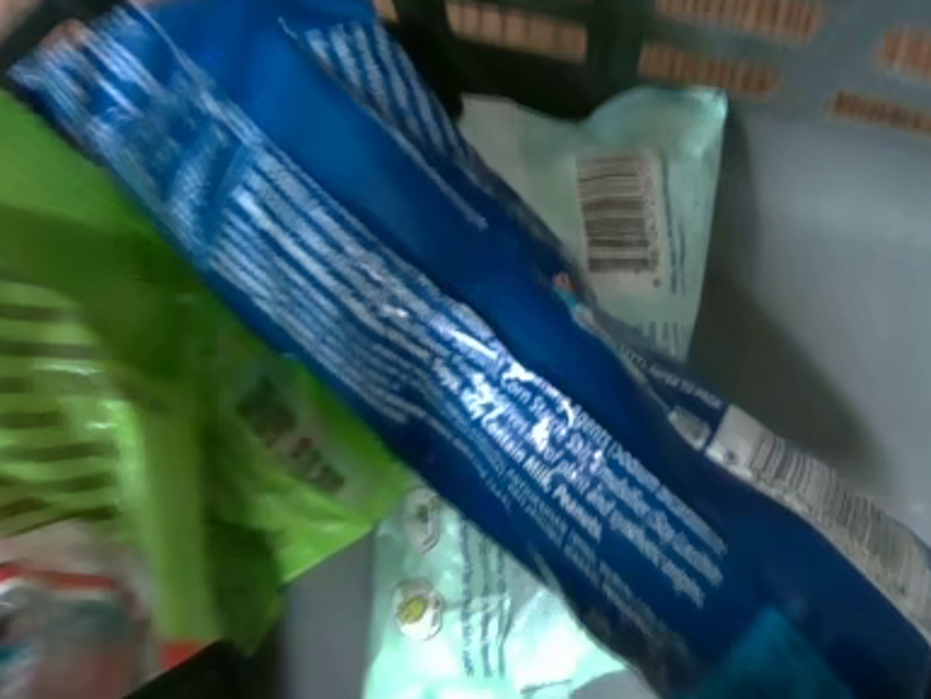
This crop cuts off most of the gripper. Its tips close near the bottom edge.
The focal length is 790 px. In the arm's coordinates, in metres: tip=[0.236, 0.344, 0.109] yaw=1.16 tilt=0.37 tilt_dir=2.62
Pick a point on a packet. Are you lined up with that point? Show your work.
Packet: at (746, 579)
Where the gripper would land: (557, 522)
Gap right in the image: about 0.020 m
Gap up in the image: about 0.015 m, ignoring height (the point only appears below the landing spot because of the viewpoint)
Image right, in the arm's axes = (cos(yaw), sin(yaw)) = (cos(1.16), sin(1.16)) = (0.399, 0.917)
Image up, in the arm's axes = (-sin(yaw), cos(yaw)) = (-0.917, 0.399)
Move = gap right * image right + gap up * image up = 0.020 * (0.399, 0.917) + 0.015 * (-0.917, 0.399) = (-0.006, 0.024) m
Target = tip + move = (0.236, 0.344) + (-0.006, 0.024) = (0.230, 0.368) m
Length of the move = sqrt((-0.006)^2 + 0.024^2) = 0.025 m
Lined up (within 0.02 m)? 0.025 >= 0.02, so no
